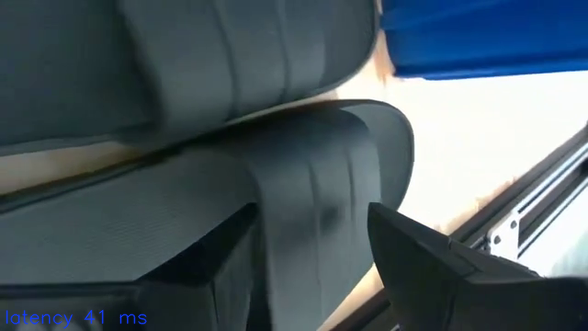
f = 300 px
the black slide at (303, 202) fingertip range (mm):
8
